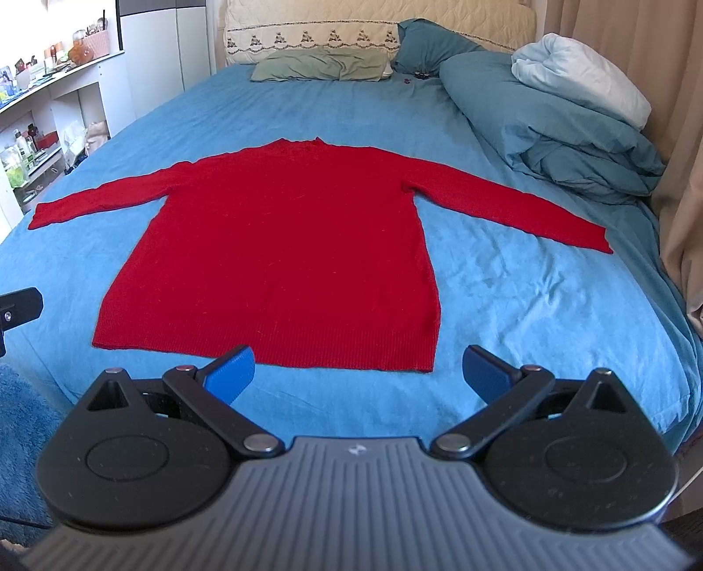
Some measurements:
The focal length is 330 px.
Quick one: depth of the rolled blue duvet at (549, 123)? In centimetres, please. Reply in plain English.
It's 57.6 centimetres away.
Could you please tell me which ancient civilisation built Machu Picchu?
The Inca
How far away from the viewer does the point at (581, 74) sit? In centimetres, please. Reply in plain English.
48.8 centimetres from the camera.
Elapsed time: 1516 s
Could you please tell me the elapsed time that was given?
1516 s
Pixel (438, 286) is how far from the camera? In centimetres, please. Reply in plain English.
Somewhere near 41.3 centimetres.
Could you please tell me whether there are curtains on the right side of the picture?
Yes, there are beige curtains on the right.
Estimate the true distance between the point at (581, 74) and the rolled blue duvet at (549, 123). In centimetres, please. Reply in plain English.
Estimated: 15.3 centimetres.
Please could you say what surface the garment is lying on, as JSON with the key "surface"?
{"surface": "bed"}
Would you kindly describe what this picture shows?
A red long-sleeved sweater is spread out flat on a bed with blue sheets, with pillows and bedding behind it and dark gripper parts in the foreground.
